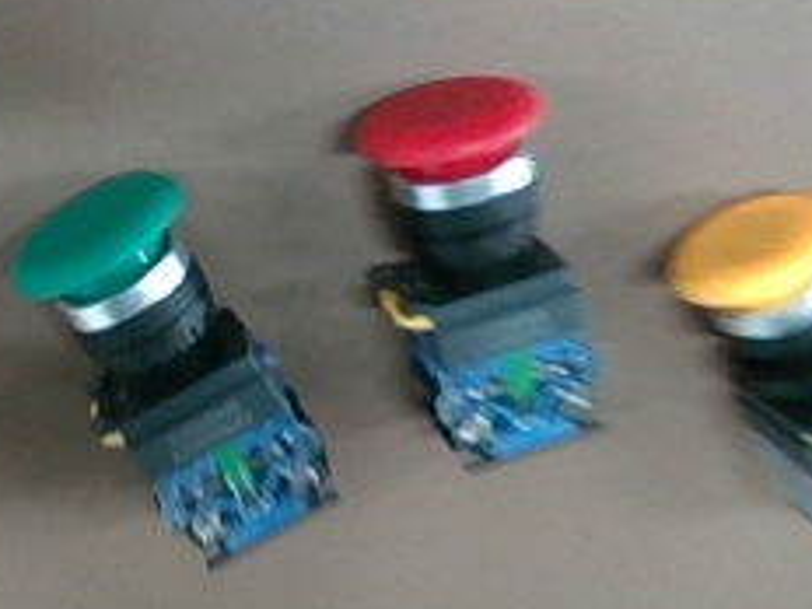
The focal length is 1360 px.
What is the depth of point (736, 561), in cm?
33.9
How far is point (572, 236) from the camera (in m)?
0.312
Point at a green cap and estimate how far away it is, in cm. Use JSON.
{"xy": [92, 250], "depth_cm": 26.8}
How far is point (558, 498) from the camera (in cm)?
32.7
